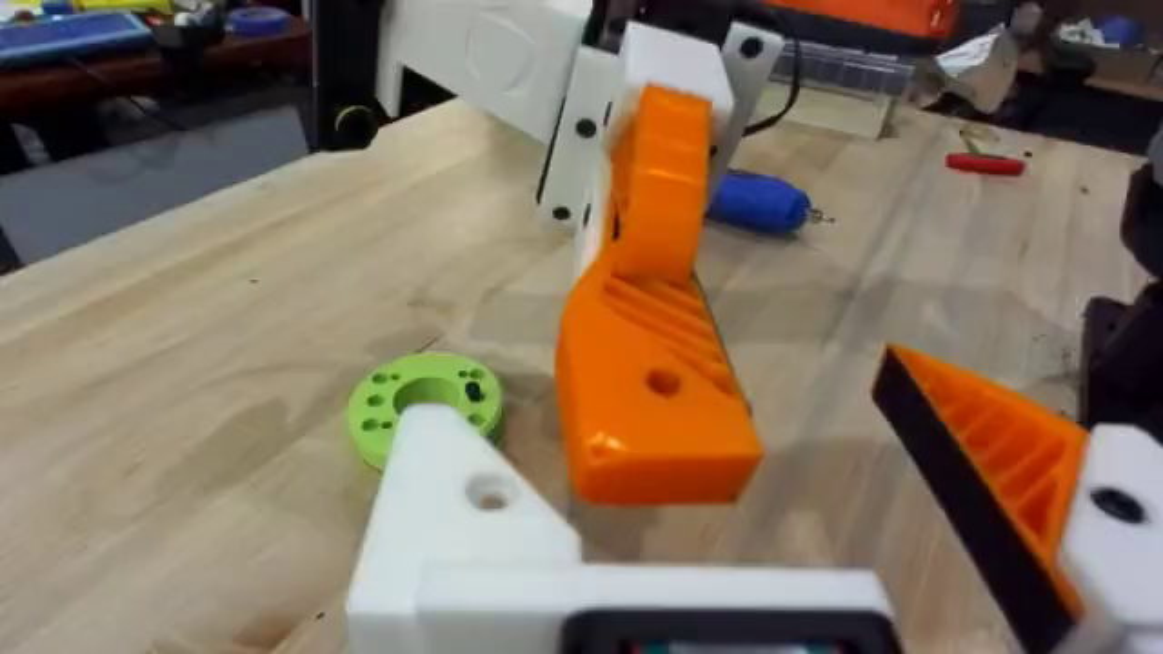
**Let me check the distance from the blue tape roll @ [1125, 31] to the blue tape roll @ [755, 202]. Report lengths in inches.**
61.8

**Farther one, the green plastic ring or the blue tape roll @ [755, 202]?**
blue tape roll

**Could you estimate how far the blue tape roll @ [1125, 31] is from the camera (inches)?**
59.8

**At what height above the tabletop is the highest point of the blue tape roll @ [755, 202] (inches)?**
1.7

